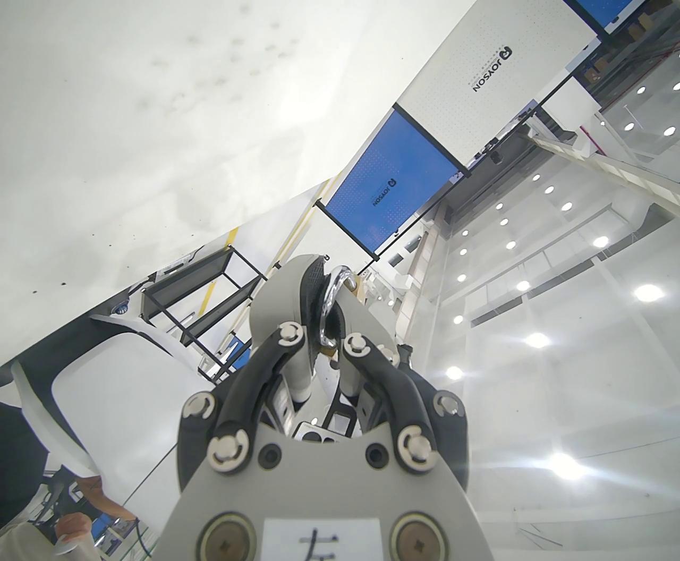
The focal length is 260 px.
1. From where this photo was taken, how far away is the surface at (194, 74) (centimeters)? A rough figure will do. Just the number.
14
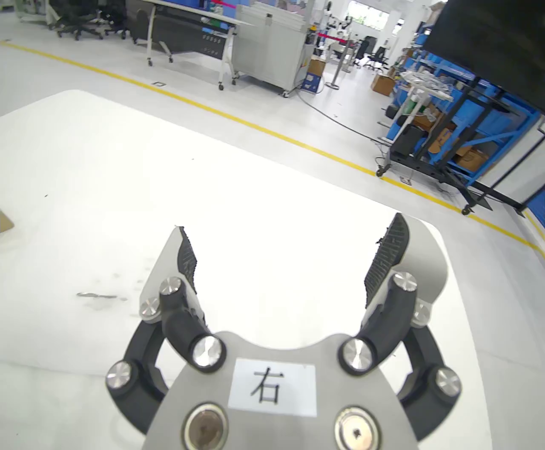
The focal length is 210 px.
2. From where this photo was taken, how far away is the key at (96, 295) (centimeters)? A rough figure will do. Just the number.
22
